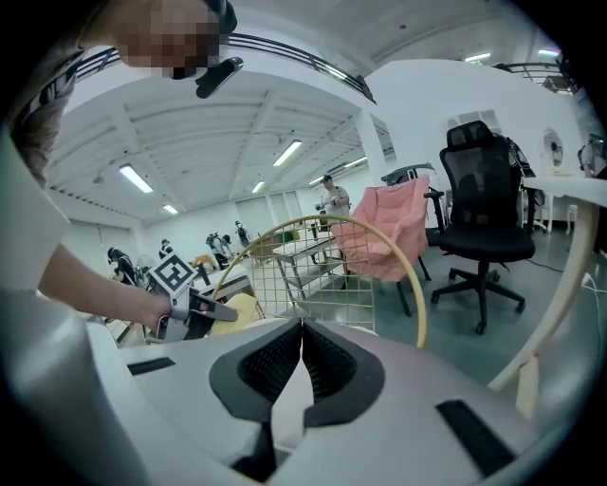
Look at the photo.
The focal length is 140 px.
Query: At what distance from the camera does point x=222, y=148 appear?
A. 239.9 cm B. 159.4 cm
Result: A. 239.9 cm
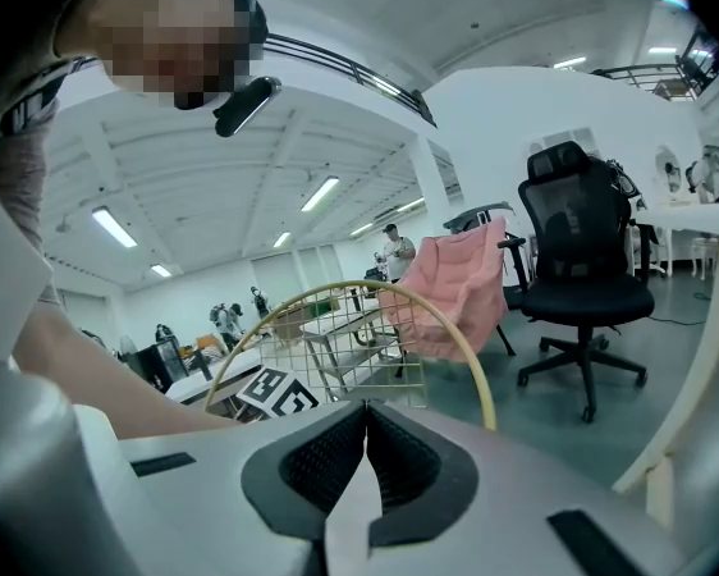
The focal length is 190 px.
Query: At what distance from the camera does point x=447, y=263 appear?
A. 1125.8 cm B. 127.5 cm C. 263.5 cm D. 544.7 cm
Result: B. 127.5 cm
